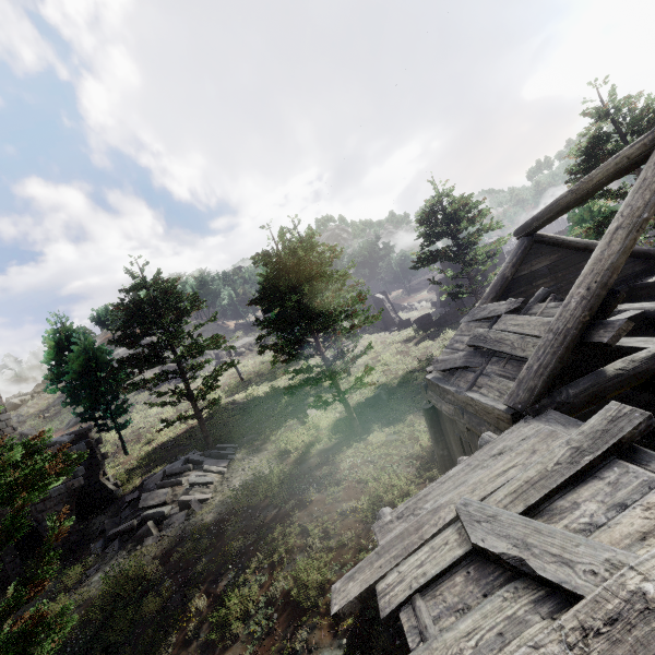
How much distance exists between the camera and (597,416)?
3.88 m

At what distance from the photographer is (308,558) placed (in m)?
9.43

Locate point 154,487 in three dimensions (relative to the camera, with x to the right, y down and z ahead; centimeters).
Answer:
(-822, 760, 1691)

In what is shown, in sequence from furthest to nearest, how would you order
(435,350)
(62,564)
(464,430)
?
(435,350) > (62,564) > (464,430)

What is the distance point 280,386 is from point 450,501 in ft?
80.3

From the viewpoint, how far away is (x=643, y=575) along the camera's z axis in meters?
2.29

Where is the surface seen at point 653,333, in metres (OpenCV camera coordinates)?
(6.92, 0.13, 7.33)

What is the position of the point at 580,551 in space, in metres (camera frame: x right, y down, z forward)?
(1.97, 1.74, 2.73)

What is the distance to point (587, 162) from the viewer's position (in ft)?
51.0

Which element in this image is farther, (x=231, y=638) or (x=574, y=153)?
(x=574, y=153)

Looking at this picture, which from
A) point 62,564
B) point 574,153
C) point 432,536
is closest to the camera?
point 432,536

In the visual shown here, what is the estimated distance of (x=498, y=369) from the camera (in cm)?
664

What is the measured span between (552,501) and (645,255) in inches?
409

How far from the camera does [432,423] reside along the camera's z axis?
32.1 ft

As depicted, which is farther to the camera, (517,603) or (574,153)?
(574,153)

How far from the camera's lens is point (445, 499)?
4377 mm

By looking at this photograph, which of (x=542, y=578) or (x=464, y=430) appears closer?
(x=542, y=578)

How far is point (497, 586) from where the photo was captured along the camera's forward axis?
2989 mm

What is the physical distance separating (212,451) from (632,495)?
18.3 meters

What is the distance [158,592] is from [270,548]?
3.64 meters

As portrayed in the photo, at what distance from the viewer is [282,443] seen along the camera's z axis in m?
17.6

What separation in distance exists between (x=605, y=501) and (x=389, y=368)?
21.8 meters

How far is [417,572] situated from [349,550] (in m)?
6.42
